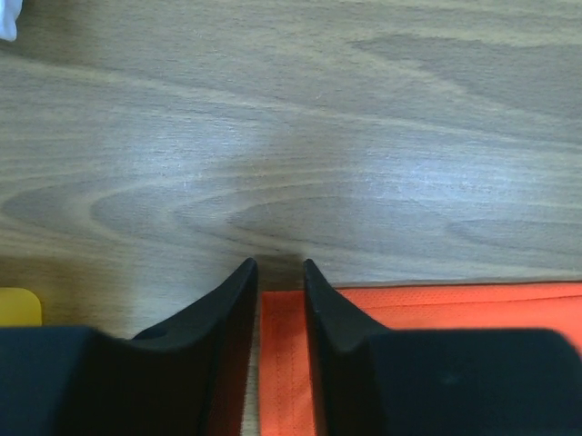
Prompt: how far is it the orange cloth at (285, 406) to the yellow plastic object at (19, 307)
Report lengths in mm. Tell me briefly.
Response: 117 mm

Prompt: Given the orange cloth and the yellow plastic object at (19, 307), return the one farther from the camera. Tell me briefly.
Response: The orange cloth is the farther one.

